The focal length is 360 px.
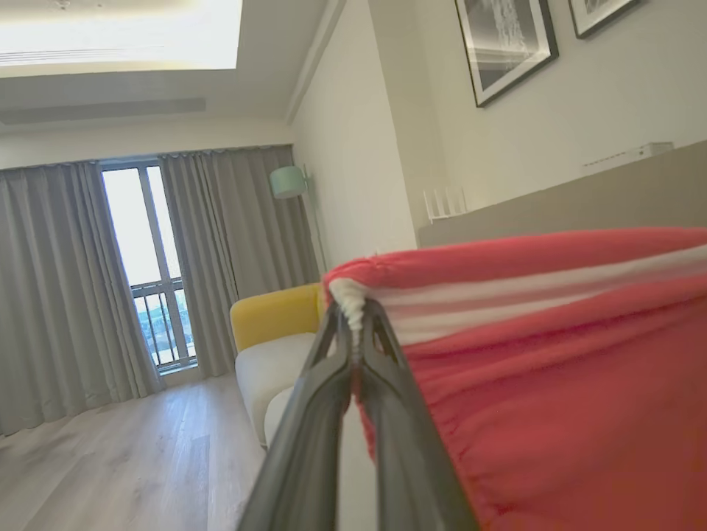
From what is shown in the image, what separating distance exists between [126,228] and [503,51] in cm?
325.8

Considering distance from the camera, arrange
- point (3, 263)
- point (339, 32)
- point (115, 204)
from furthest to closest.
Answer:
point (115, 204), point (3, 263), point (339, 32)

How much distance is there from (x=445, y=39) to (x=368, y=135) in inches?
24.22

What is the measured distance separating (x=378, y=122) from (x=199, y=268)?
216.4cm

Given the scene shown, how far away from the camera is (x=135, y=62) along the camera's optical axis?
2465mm

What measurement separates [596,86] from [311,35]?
1979 mm

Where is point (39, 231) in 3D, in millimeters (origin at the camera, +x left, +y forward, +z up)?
(2573, 2875, 283)

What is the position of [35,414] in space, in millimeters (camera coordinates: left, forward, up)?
(2537, 2716, -1183)

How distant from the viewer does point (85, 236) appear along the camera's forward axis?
298.8cm

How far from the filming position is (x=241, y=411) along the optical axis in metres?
2.21

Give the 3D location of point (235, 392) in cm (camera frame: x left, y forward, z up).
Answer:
(87.3, 260.9, -93.7)

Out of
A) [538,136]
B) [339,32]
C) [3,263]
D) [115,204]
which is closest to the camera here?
[538,136]

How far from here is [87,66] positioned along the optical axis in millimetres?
2362

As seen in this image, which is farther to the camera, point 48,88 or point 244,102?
point 244,102

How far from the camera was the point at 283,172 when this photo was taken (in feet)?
9.96

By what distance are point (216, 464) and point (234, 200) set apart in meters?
2.46

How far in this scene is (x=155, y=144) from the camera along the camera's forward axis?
3.17 m

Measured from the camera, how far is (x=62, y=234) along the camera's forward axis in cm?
293.3

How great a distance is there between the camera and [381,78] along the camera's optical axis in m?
1.89

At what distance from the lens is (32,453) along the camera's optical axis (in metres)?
2.10

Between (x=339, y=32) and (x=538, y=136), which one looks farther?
(x=339, y=32)

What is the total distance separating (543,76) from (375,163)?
38.00 inches

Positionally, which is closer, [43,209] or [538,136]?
[538,136]
